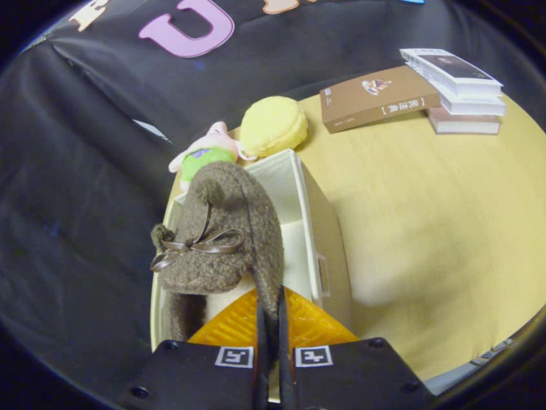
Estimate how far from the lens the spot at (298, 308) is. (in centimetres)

about 11.1 centimetres

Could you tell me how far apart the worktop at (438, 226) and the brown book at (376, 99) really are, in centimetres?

about 30.5 centimetres

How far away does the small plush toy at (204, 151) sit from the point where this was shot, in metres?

about 0.476 metres

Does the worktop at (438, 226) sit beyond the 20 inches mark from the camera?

no

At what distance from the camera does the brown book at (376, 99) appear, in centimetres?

about 34.9 centimetres

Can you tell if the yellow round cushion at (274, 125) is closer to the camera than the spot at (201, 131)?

yes

